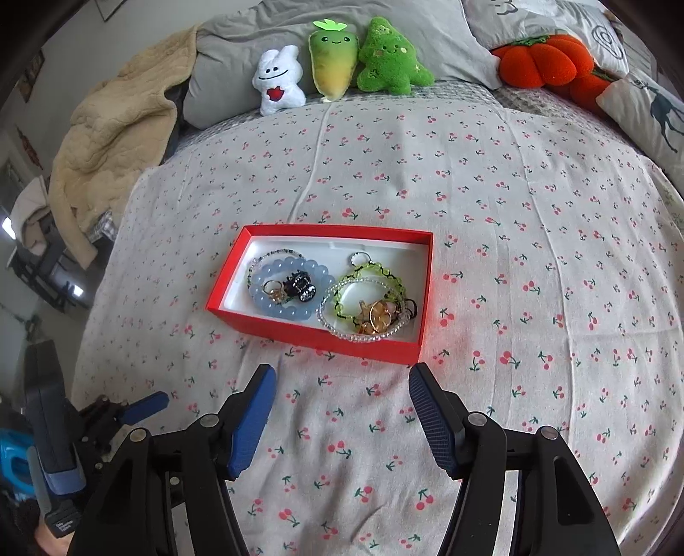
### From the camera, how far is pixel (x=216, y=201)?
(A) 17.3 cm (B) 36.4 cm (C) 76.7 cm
B

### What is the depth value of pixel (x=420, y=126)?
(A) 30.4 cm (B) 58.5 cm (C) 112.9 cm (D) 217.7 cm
A

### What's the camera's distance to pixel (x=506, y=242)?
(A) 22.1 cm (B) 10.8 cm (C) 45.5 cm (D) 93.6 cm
A

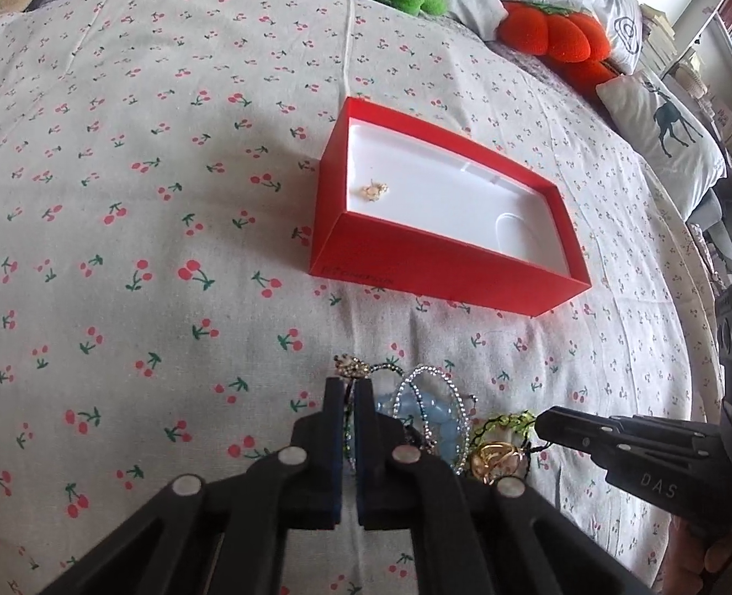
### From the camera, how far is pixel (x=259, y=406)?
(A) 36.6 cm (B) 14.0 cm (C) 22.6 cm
B

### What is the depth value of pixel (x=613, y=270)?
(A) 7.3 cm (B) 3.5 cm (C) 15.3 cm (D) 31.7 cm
D

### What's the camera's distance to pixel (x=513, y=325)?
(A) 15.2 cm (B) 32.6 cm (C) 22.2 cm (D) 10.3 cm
C

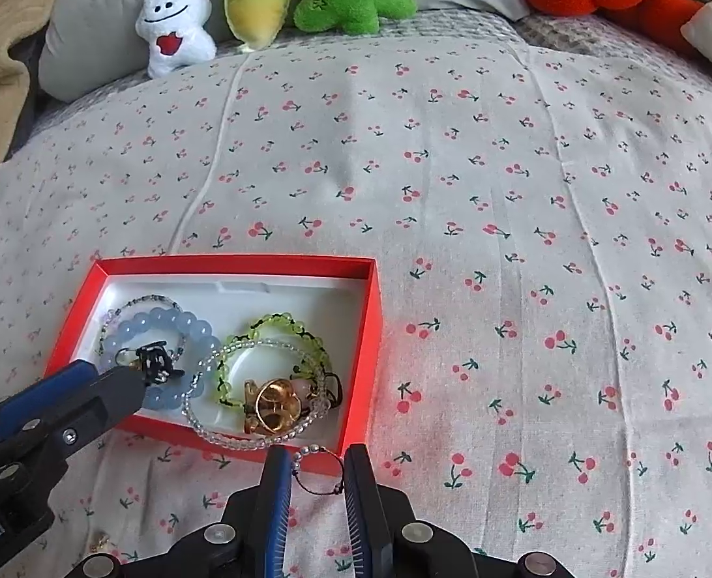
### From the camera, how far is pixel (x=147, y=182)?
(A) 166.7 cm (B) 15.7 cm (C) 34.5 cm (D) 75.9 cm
C

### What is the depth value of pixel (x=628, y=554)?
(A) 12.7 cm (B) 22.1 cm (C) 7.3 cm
A

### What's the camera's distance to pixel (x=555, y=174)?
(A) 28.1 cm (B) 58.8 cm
A

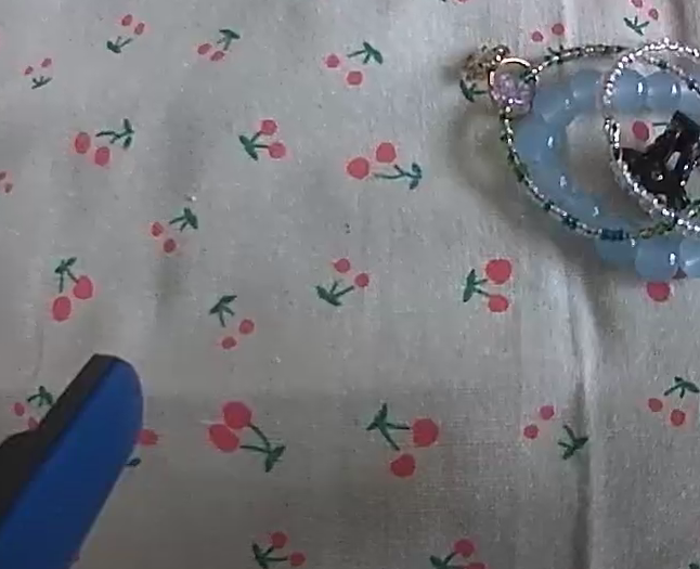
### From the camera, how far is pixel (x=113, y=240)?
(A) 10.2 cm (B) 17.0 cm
B

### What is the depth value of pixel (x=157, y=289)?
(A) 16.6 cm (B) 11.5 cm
A

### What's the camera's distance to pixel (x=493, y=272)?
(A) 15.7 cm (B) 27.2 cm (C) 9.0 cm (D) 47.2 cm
A

